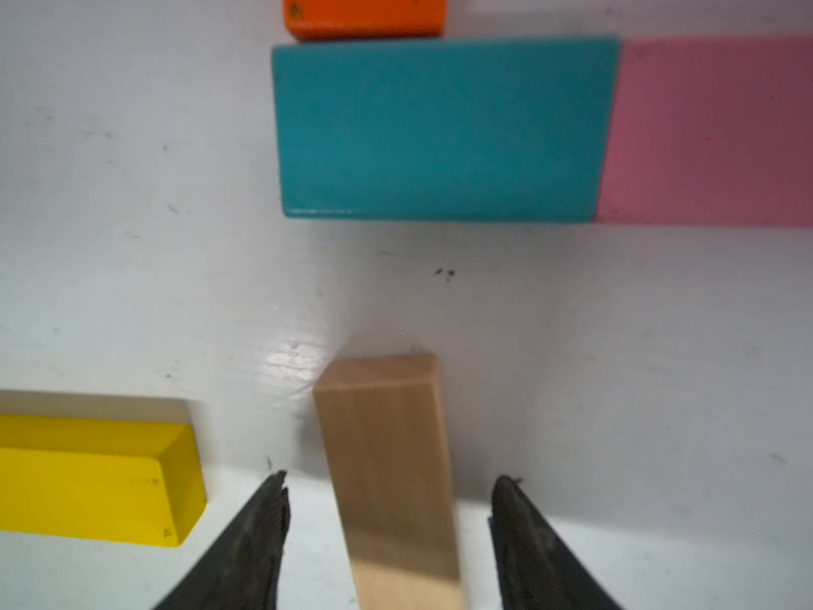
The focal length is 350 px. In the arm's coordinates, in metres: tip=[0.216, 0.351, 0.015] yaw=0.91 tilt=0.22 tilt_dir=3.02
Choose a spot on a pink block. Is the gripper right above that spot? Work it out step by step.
Pink block: pixel (744, 135)
Spot straight below the gripper: (379, 497)
Error right in the picture ≈ 0.063 m
Error up in the picture ≈ 0.084 m
Picture right, in the arm's axes = (cos(yaw), sin(yaw)) = (cos(0.91), sin(0.91)) = (0.614, 0.790)
Picture up, in the arm's axes = (-sin(yaw), cos(yaw)) = (-0.790, 0.614)
Move = error right × picture right + error up × picture up = 0.063 × (0.614, 0.790) + 0.084 × (-0.790, 0.614) = (-0.028, 0.101) m
New position = tip + move = (0.216, 0.351) + (-0.028, 0.101) = (0.188, 0.452) m
Length of the move = √((-0.028)² + 0.101²) = 0.105 m
Lined up (within 0.02 m)? 0.105 ≥ 0.02, so no
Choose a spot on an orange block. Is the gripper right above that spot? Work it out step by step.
Orange block: pixel (322, 11)
Spot straight below the gripper: (379, 497)
Error right in the picture ≈ -0.010 m
Error up in the picture ≈ 0.102 m
Picture right, in the arm's axes = (cos(yaw), sin(yaw)) = (cos(0.91), sin(0.91)) = (0.614, 0.790)
Picture up, in the arm's axes = (-sin(yaw), cos(yaw)) = (-0.790, 0.614)
Move = error right × picture right + error up × picture up = -0.010 × (0.614, 0.790) + 0.102 × (-0.790, 0.614) = (-0.087, 0.055) m
New position = tip + move = (0.216, 0.351) + (-0.087, 0.055) = (0.129, 0.406) m
Length of the move = √((-0.087)² + 0.055²) = 0.103 m
Lined up (within 0.02 m)? 0.103 ≥ 0.02, so no
